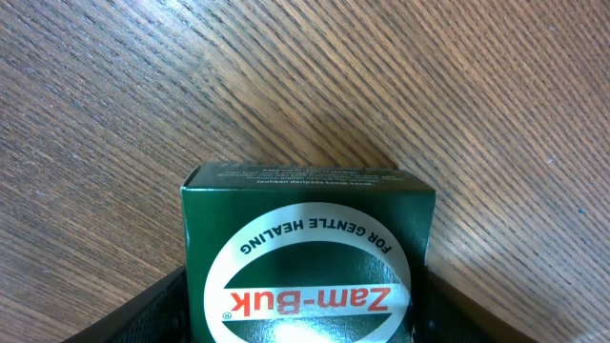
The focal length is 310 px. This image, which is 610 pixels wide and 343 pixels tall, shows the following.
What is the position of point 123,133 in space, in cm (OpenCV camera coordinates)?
(-5.4, -1.1, 9.1)

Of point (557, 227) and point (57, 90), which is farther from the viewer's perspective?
point (557, 227)

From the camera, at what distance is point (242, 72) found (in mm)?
90

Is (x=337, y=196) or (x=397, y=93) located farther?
(x=397, y=93)

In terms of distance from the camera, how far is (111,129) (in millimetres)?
90

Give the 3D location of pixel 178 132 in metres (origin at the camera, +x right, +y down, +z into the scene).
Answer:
(-0.038, -0.012, 0.092)

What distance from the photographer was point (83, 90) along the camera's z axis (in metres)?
0.087

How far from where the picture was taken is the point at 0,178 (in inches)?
3.54

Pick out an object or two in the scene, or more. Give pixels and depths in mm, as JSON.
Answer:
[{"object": "green box", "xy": [310, 239], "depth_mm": 77}]

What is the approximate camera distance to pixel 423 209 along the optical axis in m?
0.080

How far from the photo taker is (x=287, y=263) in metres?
0.078

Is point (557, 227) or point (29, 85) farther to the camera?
point (557, 227)

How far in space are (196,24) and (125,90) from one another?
0.028m

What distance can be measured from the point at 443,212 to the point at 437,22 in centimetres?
6.3

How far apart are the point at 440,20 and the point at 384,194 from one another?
58 millimetres

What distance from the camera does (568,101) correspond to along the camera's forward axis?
0.104m

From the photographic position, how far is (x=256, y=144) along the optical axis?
0.096m

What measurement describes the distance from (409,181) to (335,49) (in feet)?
0.146
